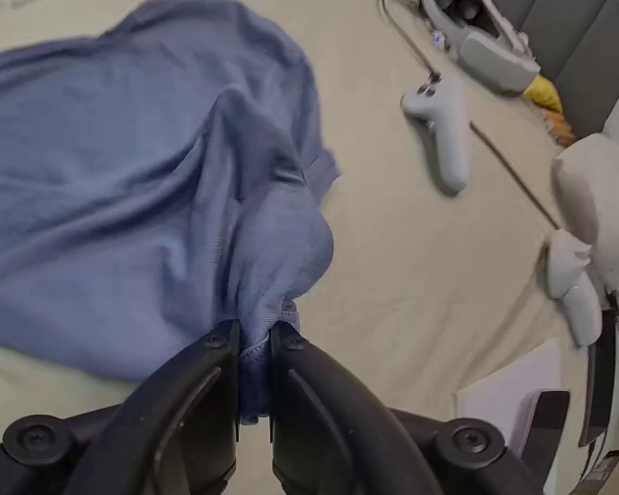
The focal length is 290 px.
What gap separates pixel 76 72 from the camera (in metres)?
0.19

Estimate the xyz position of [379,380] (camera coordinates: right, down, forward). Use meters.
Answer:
(0.047, 0.086, 0.176)

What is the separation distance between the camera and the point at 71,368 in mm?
125

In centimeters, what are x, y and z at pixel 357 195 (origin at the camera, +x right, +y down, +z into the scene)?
(3.7, -3.8, 21.8)

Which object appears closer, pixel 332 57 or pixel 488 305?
pixel 488 305

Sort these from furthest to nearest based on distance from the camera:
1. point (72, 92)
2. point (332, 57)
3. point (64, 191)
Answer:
point (332, 57)
point (72, 92)
point (64, 191)

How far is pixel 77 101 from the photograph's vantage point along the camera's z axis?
181mm

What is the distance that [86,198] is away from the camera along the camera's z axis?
5.92 inches

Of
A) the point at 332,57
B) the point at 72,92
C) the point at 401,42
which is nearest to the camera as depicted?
the point at 72,92

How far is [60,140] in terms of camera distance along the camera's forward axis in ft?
0.55

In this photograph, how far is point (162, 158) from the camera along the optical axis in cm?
17.0

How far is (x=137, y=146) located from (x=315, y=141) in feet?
0.45

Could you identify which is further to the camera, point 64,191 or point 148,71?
point 148,71

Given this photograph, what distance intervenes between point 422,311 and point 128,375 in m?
0.19

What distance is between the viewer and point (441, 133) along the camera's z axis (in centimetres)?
24.0

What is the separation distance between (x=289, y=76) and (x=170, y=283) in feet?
0.67

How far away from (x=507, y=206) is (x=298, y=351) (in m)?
0.28

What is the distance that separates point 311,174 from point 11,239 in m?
0.23

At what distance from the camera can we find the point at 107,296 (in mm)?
141

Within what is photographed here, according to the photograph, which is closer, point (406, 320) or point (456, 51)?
point (406, 320)

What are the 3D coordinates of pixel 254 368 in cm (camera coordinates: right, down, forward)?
(-1.8, 4.4, 9.9)

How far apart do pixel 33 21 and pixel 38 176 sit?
1.158 ft

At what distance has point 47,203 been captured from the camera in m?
0.15
